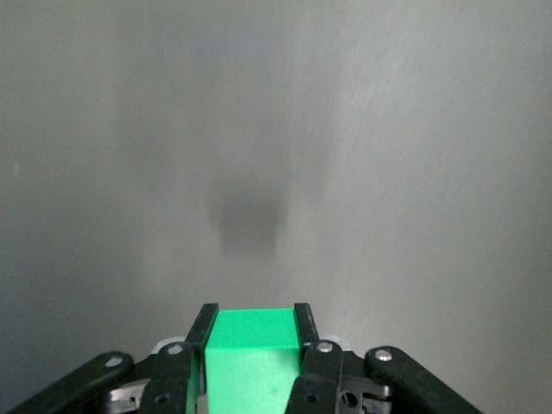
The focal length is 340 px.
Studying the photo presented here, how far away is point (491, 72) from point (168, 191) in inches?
8.73

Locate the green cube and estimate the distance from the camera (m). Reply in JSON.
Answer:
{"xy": [250, 358], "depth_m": 0.123}

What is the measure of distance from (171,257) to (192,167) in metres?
0.06

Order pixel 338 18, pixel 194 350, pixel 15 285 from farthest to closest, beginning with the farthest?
pixel 15 285 → pixel 338 18 → pixel 194 350

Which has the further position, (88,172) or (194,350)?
(88,172)

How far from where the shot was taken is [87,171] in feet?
0.74

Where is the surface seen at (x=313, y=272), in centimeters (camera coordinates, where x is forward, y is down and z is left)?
(22.7, 4.2, -2.4)

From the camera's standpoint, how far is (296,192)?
0.728 ft

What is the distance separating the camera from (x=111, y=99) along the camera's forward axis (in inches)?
8.66

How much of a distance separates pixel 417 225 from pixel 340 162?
0.07 metres

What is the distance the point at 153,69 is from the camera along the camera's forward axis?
0.712ft

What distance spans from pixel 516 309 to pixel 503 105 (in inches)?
5.33

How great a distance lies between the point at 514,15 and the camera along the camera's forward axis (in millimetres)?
206

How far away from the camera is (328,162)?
0.22 m

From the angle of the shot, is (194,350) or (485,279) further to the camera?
(485,279)

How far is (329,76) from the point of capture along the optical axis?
0.700ft

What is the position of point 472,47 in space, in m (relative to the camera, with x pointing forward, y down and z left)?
(0.208, -0.103, -0.122)

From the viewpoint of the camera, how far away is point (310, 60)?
21.3 centimetres
